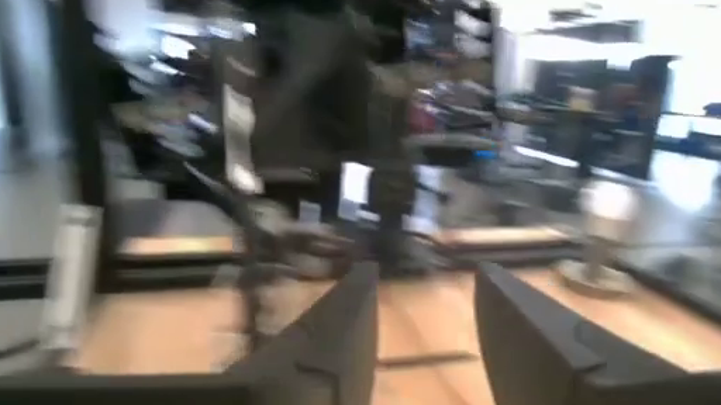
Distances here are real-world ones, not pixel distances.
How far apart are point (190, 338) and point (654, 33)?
4.730 metres

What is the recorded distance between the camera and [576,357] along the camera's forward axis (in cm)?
6.2

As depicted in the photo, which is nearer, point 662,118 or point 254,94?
point 254,94

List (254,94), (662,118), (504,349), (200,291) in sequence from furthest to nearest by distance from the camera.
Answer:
(662,118) > (200,291) > (254,94) > (504,349)

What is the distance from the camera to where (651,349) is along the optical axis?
1.603 feet

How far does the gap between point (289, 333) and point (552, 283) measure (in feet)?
2.123

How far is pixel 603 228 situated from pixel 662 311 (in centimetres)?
12.9

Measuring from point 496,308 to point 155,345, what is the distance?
44.1 cm

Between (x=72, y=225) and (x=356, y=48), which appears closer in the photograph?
(x=356, y=48)

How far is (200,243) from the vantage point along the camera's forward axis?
2.162ft

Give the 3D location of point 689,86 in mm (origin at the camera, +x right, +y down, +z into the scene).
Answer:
(2942, -1040, 3899)

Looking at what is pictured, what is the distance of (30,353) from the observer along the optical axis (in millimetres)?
431

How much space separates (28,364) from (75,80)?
0.269 m

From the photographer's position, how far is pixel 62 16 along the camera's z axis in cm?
45.0

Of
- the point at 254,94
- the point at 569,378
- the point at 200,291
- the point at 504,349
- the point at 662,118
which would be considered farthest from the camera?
the point at 662,118

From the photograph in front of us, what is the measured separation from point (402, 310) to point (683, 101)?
4558mm

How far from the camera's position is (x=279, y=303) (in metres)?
0.546

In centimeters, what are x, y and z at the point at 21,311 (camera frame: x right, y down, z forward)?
(-36.3, 11.7, 50.8)

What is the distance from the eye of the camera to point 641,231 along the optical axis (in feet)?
12.155

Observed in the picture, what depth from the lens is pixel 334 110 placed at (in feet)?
0.634

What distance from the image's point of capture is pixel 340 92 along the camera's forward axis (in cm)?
19.0

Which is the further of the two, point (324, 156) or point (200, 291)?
point (200, 291)

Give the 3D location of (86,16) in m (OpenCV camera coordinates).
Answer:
(-0.265, -0.181, 0.457)
